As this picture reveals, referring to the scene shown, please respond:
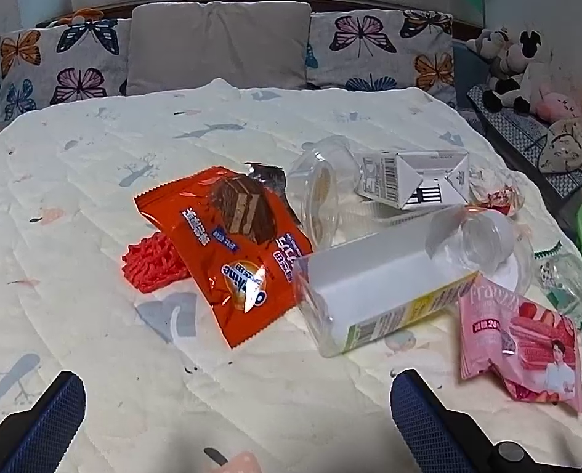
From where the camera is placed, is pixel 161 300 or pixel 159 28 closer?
pixel 161 300

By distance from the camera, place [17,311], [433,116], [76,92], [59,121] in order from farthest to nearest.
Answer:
[76,92]
[433,116]
[59,121]
[17,311]

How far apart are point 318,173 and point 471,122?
1368 millimetres

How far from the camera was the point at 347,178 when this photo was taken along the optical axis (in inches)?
13.23

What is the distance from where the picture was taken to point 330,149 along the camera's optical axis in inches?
12.33

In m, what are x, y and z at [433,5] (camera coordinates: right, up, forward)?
(0.850, 1.305, 1.758)

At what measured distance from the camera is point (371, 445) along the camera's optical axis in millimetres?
177

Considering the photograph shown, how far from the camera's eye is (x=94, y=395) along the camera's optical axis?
0.602ft

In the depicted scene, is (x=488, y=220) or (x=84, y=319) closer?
(x=84, y=319)

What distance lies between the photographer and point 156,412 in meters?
0.181

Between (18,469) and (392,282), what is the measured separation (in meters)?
0.257

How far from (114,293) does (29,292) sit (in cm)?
7.5

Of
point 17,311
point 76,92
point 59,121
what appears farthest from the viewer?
point 76,92

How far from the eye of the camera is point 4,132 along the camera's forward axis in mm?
487

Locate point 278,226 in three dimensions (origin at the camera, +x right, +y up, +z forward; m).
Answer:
(-0.008, 0.006, 0.250)

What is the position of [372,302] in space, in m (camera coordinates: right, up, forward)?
(0.057, -0.044, 0.257)

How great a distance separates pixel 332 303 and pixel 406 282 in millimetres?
63

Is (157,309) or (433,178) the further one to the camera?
(433,178)

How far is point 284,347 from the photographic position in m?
0.224

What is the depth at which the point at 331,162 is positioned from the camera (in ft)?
1.032

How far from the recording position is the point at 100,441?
16.2 cm

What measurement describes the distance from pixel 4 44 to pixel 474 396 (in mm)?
1543

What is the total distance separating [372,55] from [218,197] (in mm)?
1118
